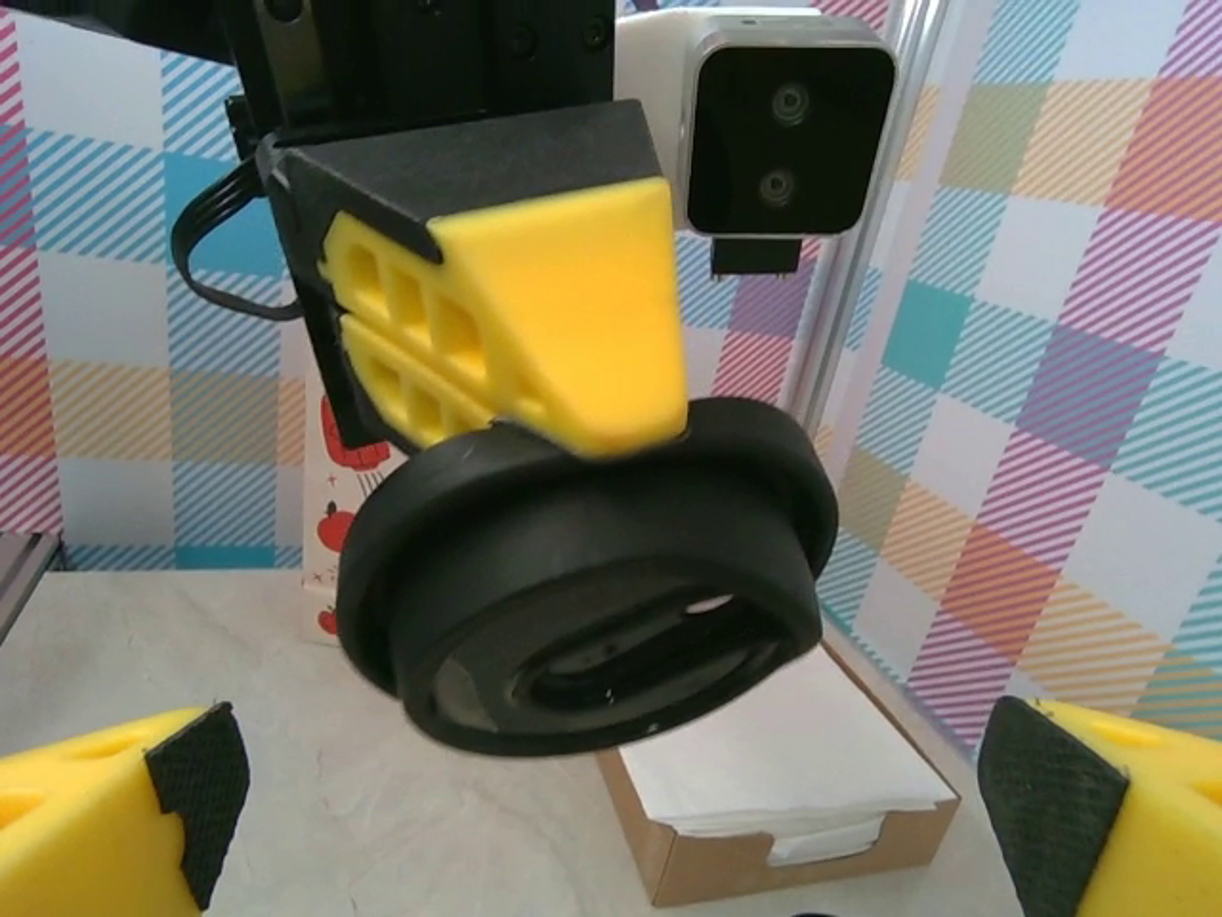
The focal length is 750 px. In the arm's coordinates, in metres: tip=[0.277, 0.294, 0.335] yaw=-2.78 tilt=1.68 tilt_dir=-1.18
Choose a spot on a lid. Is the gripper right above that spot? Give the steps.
Lid: pixel (575, 574)
Where the gripper would land: below the picture
Offset right in the picture ~ -0.008 m
Offset up in the picture ~ 0.010 m
Picture right, in the arm's axes = (cos(yaw), sin(yaw)) = (cos(-2.78), sin(-2.78)) = (-0.935, -0.354)
Picture up, in the arm's axes = (-sin(yaw), cos(yaw)) = (0.354, -0.935)
Move = offset right * picture right + offset up * picture up = -0.008 * (-0.935, -0.354) + 0.010 * (0.354, -0.935) = (0.011, -0.007) m
Target = tip + move = (0.277, 0.294) + (0.011, -0.007) = (0.288, 0.287) m
Length of the move = sqrt(0.011**2 + (-0.007)**2) = 0.013 m
Lined up (within 0.02 m)? 0.013 < 0.02, so yes
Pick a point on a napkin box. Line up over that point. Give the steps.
Napkin box: pixel (802, 841)
Where the gripper would land: below the picture
Offset right in the picture ~ 0.172 m
Offset up in the picture ~ 0.263 m
Picture right, in the arm's axes = (cos(yaw), sin(yaw)) = (cos(-2.78), sin(-2.78)) = (-0.935, -0.354)
Picture up, in the arm's axes = (-sin(yaw), cos(yaw)) = (0.354, -0.935)
Move = offset right * picture right + offset up * picture up = 0.172 * (-0.935, -0.354) + 0.263 * (0.354, -0.935) = (-0.068, -0.307) m
Target = tip + move = (0.277, 0.294) + (-0.068, -0.307) = (0.209, -0.013) m
Length of the move = sqrt((-0.068)**2 + (-0.307)**2) = 0.314 m
Lined up before the move (within 0.02 m)? 0.314 >= 0.02, so no
